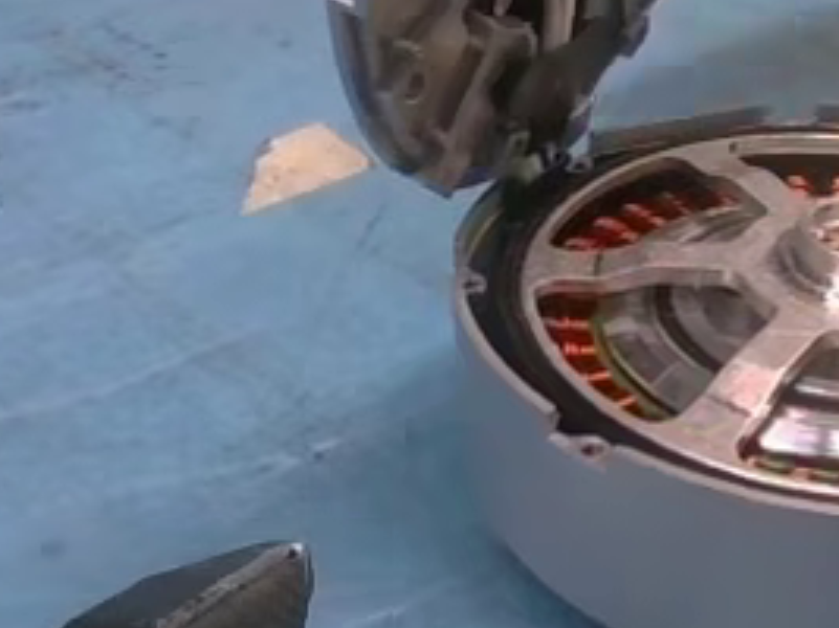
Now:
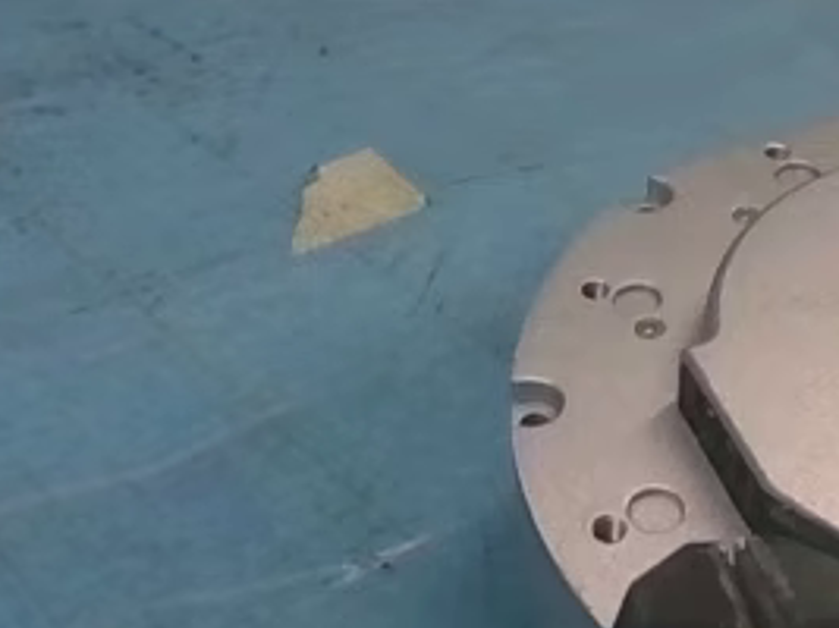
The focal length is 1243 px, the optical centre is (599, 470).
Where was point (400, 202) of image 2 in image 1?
[345, 165]
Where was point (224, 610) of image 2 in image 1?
[169, 494]
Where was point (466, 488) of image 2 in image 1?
[393, 391]
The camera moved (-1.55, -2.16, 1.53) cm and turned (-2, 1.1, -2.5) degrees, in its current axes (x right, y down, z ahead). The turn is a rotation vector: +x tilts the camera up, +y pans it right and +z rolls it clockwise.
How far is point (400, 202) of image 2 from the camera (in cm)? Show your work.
In image 1: (345, 165)
Lens distortion: small
Corrected for the turn = (345, 165) rotated by (2, -1.1, 2.5) degrees = (332, 106)
Parallax in y = 106 - 202 = -96 px
Pixels from centre = 106 - 470 = -364 px
Depth = (focal length * move down - pixels from centre * move ahead) / parallax = (1243 * (-2.16) - (-364) * 1.53) / (-96) = (-2684.88 - (-556.92)) / (-96) = -2127.96 / (-96) = 22.2 cm
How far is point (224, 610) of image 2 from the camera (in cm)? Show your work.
In image 1: (169, 494)
Lens distortion: small
Corrected for the turn = (169, 494) rotated by (2, -1.1, 2.5) degrees = (142, 431)
Parallax in y = 431 - 610 = -179 px
Pixels from centre = 431 - 470 = -39 px
Depth = (focal length * move down - pixels from centre * move ahead) / parallax = (1243 * (-2.16) - (-39) * 1.53) / (-179) = (-2684.88 - (-59.67)) / (-179) = -2625.21 / (-179) = 14.7 cm
